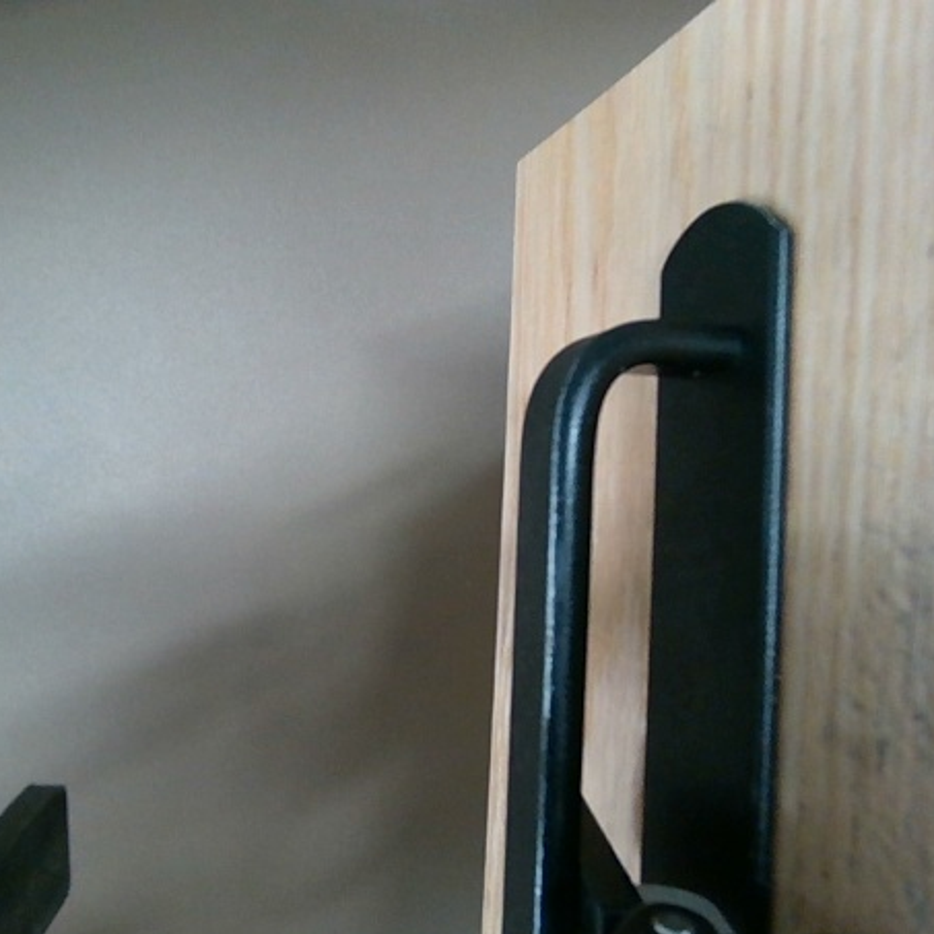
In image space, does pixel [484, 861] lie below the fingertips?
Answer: Yes.
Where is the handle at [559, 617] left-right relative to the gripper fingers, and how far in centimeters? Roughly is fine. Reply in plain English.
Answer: Centering the tool tip on the handle at [559, 617] calls for a sideways translation of 4 cm to the right.
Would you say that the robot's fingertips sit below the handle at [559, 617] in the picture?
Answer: Yes.
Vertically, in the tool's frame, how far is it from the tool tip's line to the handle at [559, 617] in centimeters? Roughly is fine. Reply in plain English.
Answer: In the eye-in-hand camera, the up/down gap between the gripper's aim and the handle at [559, 617] is 4 cm up.
